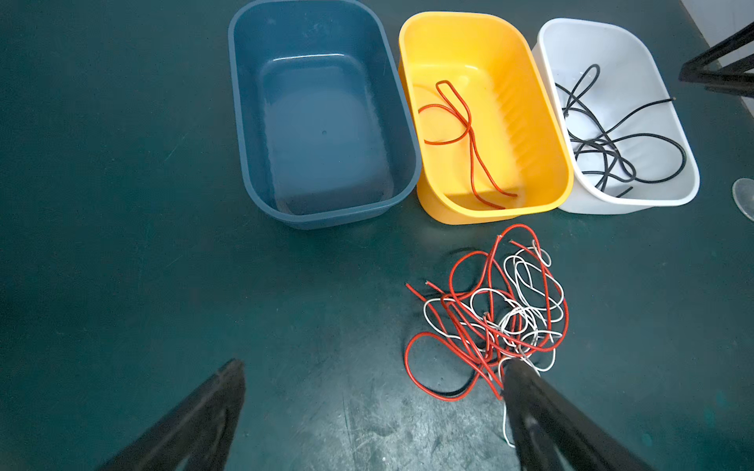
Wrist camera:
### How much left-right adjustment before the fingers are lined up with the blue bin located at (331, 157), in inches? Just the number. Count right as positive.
-1.9

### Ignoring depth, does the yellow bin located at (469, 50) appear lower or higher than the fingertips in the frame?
higher

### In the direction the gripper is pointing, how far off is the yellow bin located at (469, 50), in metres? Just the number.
0.355

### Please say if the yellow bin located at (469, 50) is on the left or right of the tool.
right

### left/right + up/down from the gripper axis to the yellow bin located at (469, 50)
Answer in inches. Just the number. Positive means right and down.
[5.1, -5.1]

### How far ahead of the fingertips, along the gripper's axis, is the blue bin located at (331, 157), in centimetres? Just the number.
25.0

